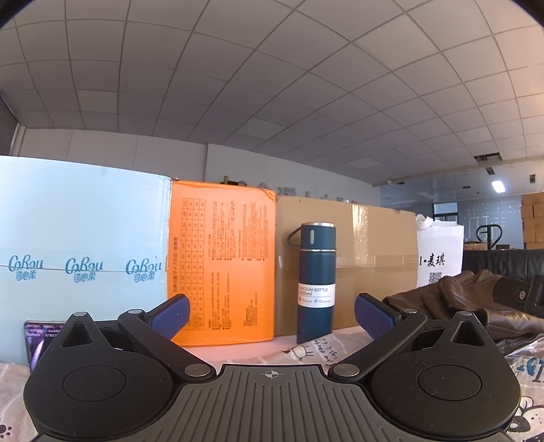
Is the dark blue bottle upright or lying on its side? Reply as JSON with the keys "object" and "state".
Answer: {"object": "dark blue bottle", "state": "upright"}
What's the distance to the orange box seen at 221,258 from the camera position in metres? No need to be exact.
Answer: about 0.4 m
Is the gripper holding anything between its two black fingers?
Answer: No, there is nothing between the fingers.
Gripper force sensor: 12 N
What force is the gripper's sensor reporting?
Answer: 12 N
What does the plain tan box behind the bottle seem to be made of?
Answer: It seems to be made of cardboard.
